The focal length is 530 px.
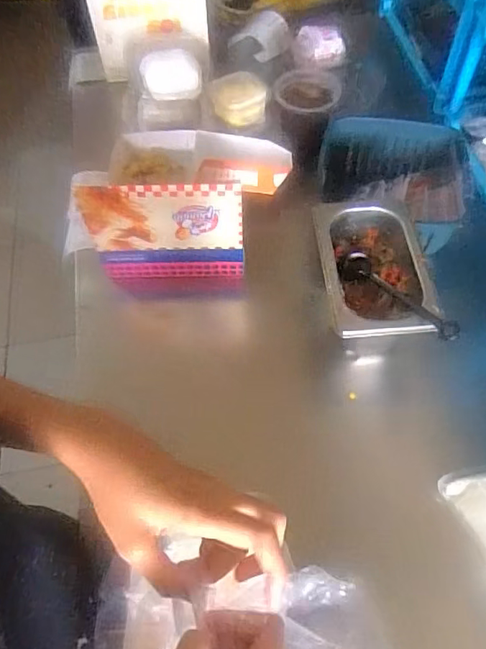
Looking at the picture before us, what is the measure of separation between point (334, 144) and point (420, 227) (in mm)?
202

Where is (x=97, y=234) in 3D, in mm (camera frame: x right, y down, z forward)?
(-170, -104, 619)

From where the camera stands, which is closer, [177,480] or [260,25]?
[177,480]

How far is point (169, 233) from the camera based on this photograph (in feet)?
2.028

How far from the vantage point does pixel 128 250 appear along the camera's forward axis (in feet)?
2.138

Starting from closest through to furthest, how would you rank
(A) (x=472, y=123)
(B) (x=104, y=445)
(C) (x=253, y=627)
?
(C) (x=253, y=627)
(B) (x=104, y=445)
(A) (x=472, y=123)

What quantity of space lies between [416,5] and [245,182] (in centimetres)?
53.4

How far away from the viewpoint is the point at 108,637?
36.8 centimetres

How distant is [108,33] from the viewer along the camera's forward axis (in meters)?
0.868

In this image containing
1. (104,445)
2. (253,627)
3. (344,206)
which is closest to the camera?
(253,627)

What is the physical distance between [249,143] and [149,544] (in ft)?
2.002

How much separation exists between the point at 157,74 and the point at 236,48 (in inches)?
11.15

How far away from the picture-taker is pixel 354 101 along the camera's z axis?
92.5 cm

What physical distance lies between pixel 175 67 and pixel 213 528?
0.665 m

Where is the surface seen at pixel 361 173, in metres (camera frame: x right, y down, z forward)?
(0.173, -0.219, 0.769)

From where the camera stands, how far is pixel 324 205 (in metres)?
0.617

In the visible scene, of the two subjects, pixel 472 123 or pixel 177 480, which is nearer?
pixel 177 480

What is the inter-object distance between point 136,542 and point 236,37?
35.75 inches

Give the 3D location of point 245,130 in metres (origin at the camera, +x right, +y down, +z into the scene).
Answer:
(0.004, -0.286, 0.784)

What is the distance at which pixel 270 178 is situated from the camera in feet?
2.361

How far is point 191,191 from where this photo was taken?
554 mm

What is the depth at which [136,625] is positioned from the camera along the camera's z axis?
1.237 ft

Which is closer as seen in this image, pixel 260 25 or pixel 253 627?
pixel 253 627
